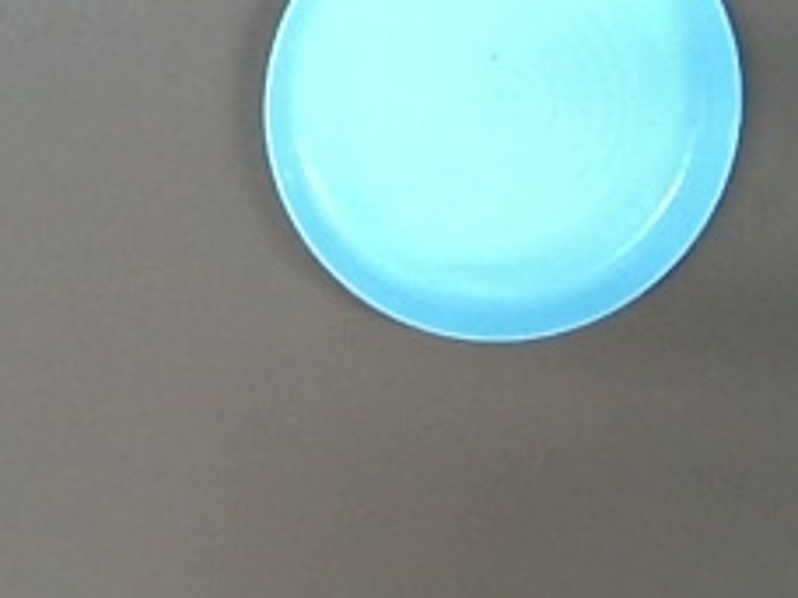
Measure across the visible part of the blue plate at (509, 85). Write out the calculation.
Physical size: about 18.4 cm
Edge pixels: (267, 104), (740, 104)
Size in the image = 740 - 267 = 473 px
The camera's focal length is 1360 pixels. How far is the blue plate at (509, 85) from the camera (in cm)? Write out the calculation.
Depth = focal length * physical size / size in the image = 1360 * 18.4 / 473 = 52.9 cm
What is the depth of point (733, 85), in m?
0.524
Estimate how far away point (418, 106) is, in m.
0.542
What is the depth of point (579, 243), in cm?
55.4
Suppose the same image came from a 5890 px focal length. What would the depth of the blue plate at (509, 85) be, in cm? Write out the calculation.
Depth = focal length * physical size / size in the image = 5890 * 18.4 / 473 = 229.1 cm
